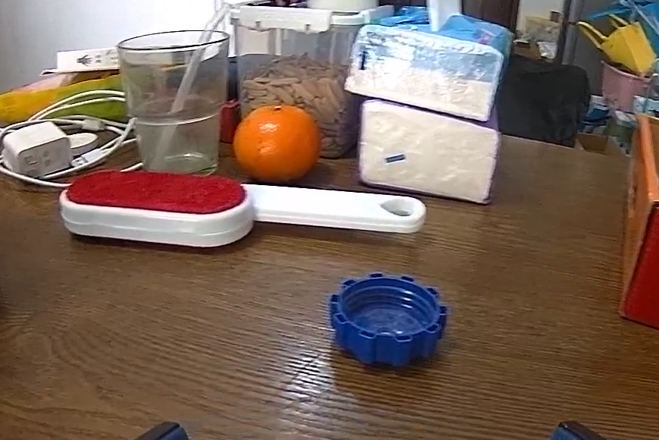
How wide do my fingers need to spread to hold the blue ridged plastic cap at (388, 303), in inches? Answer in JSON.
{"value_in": 2.1}
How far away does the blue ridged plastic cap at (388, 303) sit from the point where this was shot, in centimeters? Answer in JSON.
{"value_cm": 28.6}
